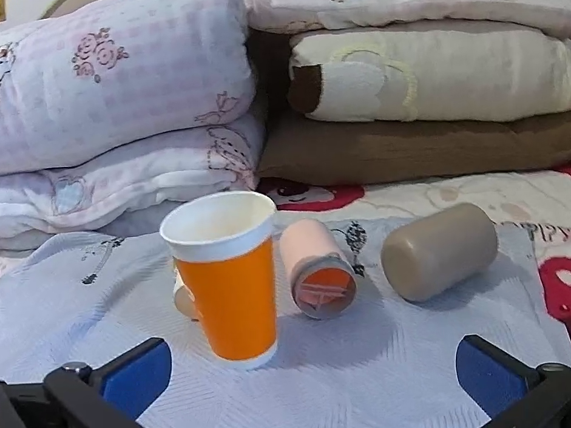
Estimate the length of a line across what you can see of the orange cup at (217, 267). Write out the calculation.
Actual span ~ 13.9 cm
Edge pixels: (217, 193), (218, 356)
Apparent span = sqrt((218 - 217)**2 + (356 - 193)**2) = 163 px
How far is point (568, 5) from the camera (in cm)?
61.2
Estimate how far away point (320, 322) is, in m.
0.429
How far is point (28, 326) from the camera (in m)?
0.447
